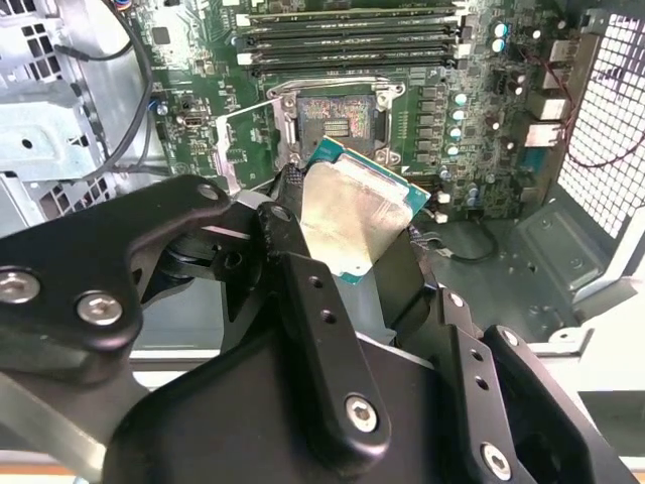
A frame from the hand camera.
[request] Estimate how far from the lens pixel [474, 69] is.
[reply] Maybe 286mm.
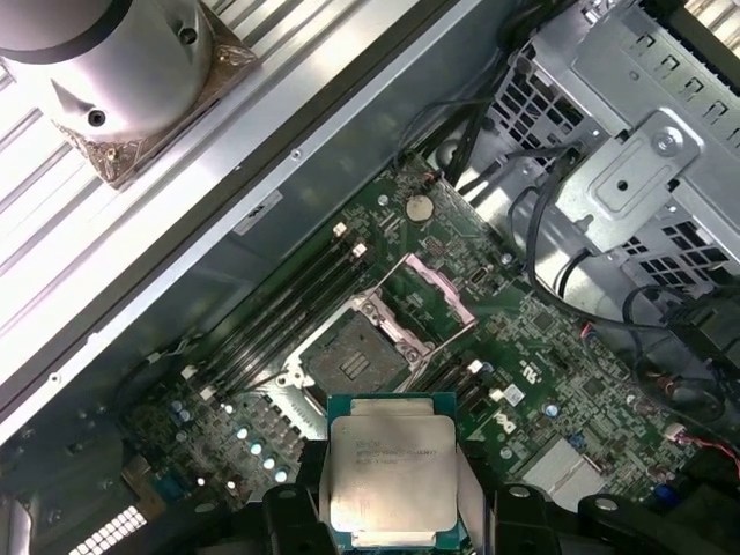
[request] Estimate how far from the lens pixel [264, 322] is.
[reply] Maybe 335mm.
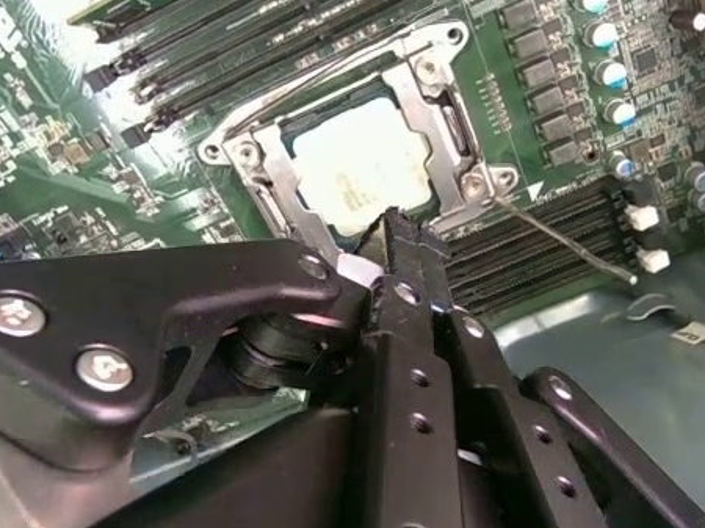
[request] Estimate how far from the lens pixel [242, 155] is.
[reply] Maybe 223mm.
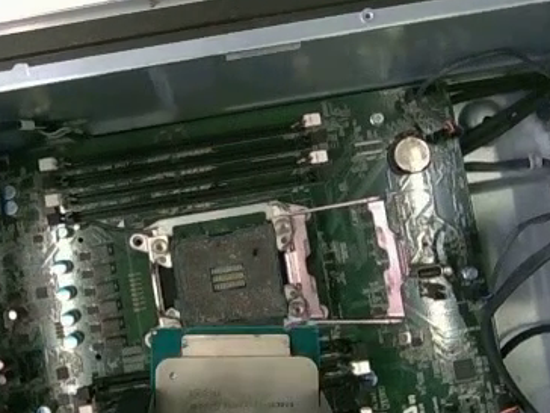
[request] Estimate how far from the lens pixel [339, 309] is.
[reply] Maybe 345mm.
